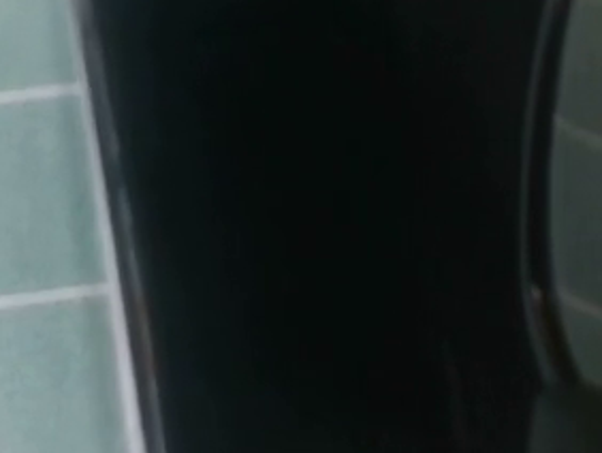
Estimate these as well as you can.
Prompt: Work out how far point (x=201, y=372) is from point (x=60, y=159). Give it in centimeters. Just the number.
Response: 7.3

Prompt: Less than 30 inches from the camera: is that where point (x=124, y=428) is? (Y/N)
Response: Y

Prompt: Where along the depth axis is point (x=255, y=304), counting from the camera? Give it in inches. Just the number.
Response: 10.8

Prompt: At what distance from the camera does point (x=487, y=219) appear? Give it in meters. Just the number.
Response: 0.277

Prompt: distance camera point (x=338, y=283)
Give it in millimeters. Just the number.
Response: 275

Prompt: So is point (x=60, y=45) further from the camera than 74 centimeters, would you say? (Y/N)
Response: N

